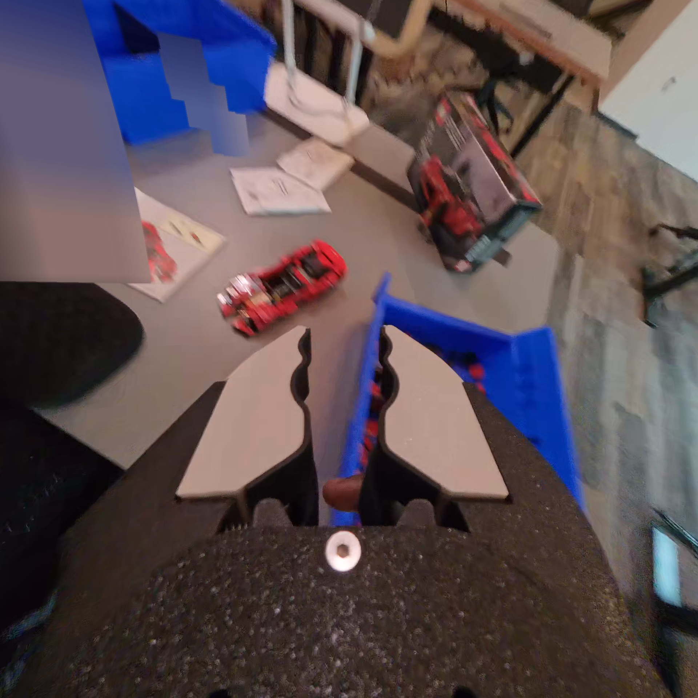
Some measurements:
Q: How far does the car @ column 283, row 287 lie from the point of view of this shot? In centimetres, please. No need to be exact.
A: Depth: 38 centimetres.
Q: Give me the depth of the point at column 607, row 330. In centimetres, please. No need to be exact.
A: I'd estimate 170 centimetres.
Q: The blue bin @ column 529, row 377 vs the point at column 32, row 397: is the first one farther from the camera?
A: Yep
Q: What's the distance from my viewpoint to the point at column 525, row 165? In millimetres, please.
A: 2333 millimetres from the camera.
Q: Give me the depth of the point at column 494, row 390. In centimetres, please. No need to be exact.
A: 39 centimetres or so.
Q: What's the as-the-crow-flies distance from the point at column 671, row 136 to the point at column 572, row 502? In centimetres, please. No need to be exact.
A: About 513 centimetres apart.
